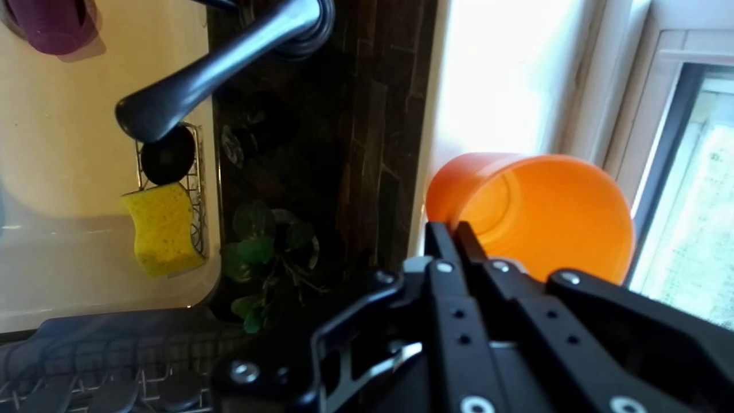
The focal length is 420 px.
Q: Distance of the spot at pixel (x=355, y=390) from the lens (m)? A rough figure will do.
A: 0.11 metres
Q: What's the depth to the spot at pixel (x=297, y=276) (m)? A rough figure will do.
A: 0.44 metres
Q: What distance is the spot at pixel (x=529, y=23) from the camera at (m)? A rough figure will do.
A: 0.23 metres
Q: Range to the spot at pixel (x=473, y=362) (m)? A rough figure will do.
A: 0.08 metres
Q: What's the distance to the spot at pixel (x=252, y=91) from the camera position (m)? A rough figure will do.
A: 0.46 metres
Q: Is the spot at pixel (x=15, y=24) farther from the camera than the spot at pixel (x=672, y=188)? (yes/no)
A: yes
